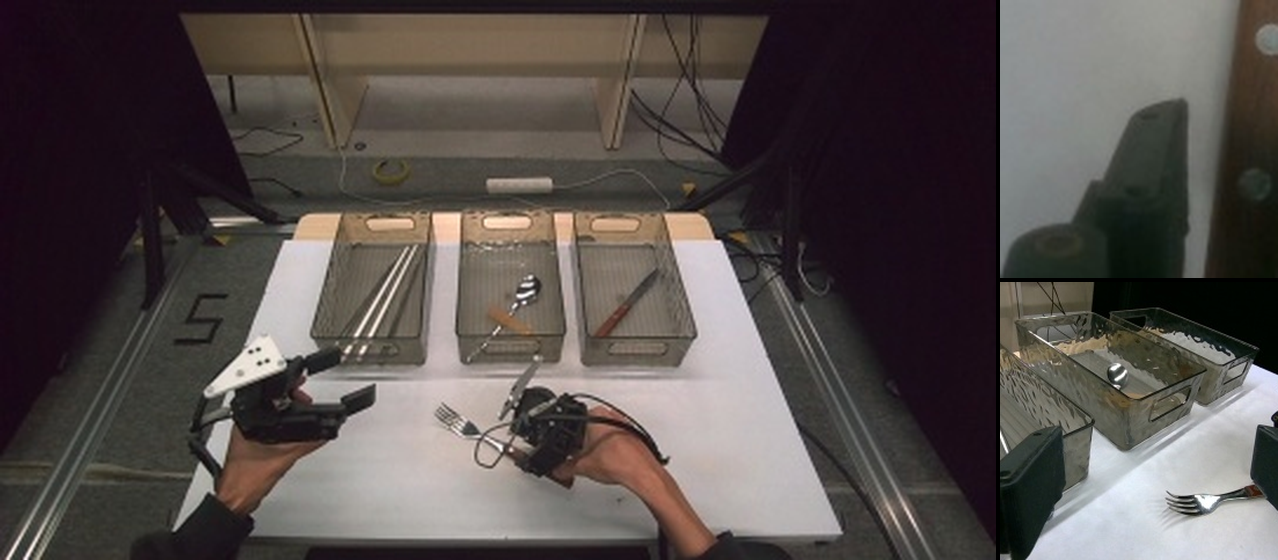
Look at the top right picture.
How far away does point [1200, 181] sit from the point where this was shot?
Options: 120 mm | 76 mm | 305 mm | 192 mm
120 mm

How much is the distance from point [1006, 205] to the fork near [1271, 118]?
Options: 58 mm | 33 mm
58 mm

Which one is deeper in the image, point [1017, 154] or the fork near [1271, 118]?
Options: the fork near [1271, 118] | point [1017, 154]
point [1017, 154]

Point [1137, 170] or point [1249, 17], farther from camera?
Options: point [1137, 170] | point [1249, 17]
point [1249, 17]

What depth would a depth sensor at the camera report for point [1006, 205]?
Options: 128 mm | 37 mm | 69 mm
128 mm

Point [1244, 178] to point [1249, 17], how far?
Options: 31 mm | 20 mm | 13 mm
31 mm

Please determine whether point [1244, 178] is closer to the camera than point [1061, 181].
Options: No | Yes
Yes

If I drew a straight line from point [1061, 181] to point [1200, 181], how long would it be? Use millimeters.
29 mm.

